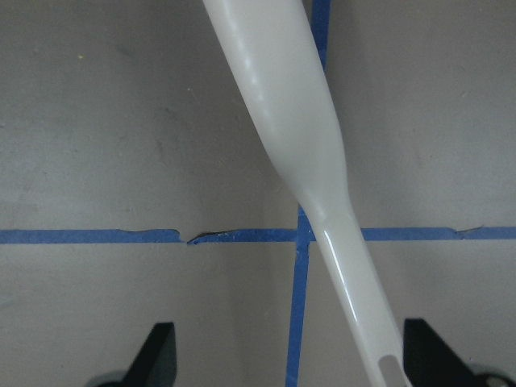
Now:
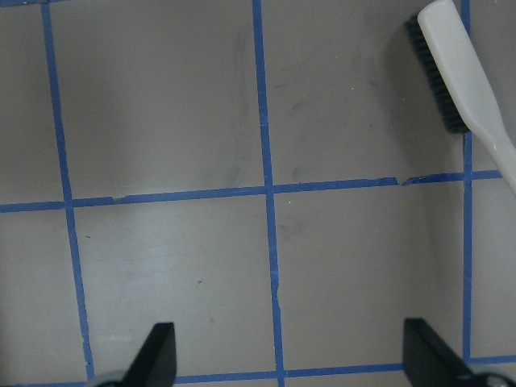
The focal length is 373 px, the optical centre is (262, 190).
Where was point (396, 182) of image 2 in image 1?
[177, 238]
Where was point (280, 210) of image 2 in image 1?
out of view
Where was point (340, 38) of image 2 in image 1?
out of view
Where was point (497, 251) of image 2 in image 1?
[340, 342]
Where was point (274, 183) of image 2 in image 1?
out of view
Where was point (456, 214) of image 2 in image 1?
[280, 290]
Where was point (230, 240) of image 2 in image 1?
out of view
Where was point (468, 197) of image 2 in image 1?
[301, 268]
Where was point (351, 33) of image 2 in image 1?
out of view
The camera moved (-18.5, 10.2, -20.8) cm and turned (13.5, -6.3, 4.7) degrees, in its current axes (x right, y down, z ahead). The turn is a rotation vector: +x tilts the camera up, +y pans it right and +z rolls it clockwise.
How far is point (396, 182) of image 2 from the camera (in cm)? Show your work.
Match in image 1: (177, 238)
Lens distortion: small
Without the rotation = (177, 238) rotated by (-13.5, 6.3, -4.7) degrees = (224, 336)
Parallax in x = 224 - 396 = -172 px
Pixels from centre = 224 - 262 = -38 px
Depth = (focal length × move right - pixels from centre × move ahead) / parallax = (373 × (-18.5) - (-38) × (-20.8)) / (-172) = (-6900.5 - 790.4) / (-172) = -7690.9 / (-172) = 44.7 cm
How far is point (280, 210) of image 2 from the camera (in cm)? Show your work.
Match in image 1: out of view, so can't triangulate
Depth by eye ≈ 45.2 cm
